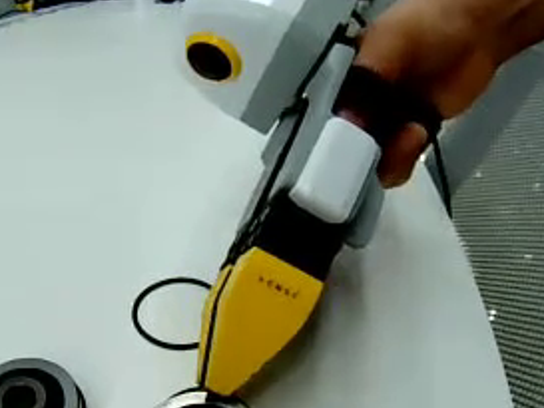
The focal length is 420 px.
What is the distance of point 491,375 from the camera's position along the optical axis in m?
0.17

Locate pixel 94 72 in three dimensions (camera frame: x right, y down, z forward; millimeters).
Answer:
(-225, -177, 499)

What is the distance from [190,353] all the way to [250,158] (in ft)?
0.60

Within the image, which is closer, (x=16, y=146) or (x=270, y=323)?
(x=270, y=323)

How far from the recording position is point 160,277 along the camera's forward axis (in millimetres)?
198

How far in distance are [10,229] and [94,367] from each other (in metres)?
0.12

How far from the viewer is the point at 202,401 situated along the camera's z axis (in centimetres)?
12.6

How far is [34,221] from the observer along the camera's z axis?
0.22 meters

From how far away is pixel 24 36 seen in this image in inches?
30.00

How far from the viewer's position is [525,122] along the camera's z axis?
29.7 centimetres

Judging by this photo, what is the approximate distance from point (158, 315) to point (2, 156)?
0.711ft

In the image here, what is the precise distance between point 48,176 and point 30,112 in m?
0.15

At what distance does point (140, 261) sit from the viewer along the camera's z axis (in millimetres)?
206

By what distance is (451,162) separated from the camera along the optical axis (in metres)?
0.34

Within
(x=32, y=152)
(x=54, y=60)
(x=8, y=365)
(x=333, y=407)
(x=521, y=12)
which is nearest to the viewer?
(x=8, y=365)

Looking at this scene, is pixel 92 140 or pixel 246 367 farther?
pixel 92 140

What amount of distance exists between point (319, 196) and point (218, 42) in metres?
0.08

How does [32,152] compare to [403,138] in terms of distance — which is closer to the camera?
[403,138]

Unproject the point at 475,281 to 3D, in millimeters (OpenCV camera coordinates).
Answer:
(121, 43, 226)

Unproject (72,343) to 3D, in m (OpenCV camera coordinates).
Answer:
(-0.082, 0.059, 0.156)

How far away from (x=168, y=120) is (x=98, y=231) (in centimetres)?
17.2

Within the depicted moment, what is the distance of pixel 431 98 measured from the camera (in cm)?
20.0

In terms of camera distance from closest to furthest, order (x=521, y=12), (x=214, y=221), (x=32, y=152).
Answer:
1. (x=521, y=12)
2. (x=214, y=221)
3. (x=32, y=152)
